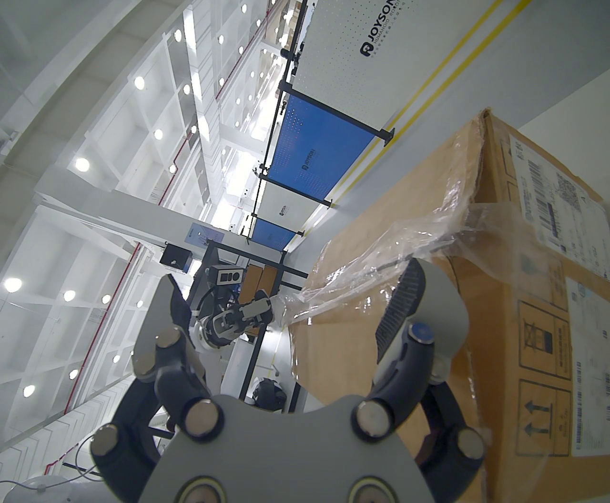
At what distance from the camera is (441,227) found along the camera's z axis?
126 millimetres

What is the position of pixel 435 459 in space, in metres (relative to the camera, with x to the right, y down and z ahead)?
(0.041, 0.059, 0.061)

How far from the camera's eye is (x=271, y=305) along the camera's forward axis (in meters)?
0.40

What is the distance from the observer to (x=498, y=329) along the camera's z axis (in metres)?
0.10

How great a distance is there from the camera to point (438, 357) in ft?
0.24

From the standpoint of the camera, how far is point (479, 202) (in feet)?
0.39

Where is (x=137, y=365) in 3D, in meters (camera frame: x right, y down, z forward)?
(-0.050, 0.037, 0.075)

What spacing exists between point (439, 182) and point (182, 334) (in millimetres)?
182

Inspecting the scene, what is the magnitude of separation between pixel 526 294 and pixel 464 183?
67mm

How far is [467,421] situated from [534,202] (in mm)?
122

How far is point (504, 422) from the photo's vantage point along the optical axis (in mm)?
83

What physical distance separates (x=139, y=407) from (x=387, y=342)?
84 mm

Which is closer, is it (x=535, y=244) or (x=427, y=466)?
(x=427, y=466)

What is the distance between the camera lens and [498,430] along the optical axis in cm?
8.4

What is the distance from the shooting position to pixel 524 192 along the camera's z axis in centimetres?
11.8

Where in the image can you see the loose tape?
(380,237)

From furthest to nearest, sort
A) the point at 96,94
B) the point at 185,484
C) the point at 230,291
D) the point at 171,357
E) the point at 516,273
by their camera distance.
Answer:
the point at 96,94 > the point at 230,291 > the point at 516,273 > the point at 171,357 > the point at 185,484

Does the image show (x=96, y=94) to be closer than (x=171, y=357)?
No
